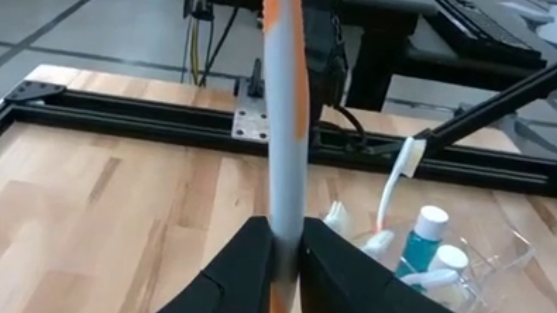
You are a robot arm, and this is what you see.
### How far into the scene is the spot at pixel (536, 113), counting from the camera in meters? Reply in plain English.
Maybe 2.790 m.

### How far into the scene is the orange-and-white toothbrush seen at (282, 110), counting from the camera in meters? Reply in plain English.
Maybe 0.098 m.

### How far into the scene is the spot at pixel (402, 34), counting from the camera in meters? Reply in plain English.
Maybe 0.847 m.

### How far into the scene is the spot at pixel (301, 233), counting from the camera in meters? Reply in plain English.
Maybe 0.098 m.

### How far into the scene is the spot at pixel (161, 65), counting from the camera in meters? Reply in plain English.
Maybe 2.796 m.

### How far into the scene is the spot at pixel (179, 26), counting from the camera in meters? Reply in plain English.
Maybe 3.430 m.

